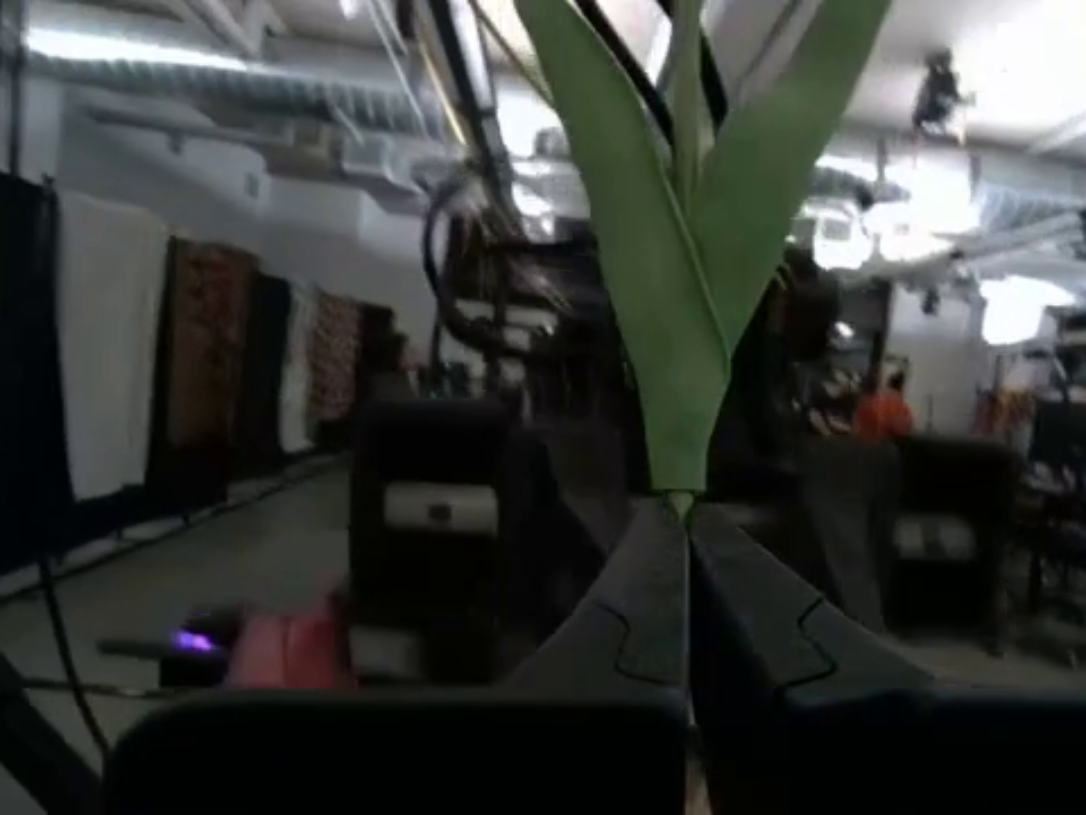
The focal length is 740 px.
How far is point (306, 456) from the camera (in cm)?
528.1
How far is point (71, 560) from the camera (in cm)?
322.7
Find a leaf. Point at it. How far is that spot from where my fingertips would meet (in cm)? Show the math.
Where the fingertips would meet: pixel (686, 536), depth: about 10.9 cm
Leaf: pixel (645, 245), depth: about 12.0 cm
Ahead = object depth - fingertip depth = 12.0 - 10.9 = 1.1 cm
Right of the fingertips: about -0.6 cm
Down from the fingertips: about -4.6 cm
Total distance = sqrt(ahead^2 + right^2 + down^2) = sqrt(1.1^2 + (-0.6)^2 + (-4.6)^2) = 4.8 cm
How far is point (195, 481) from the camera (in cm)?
402.2
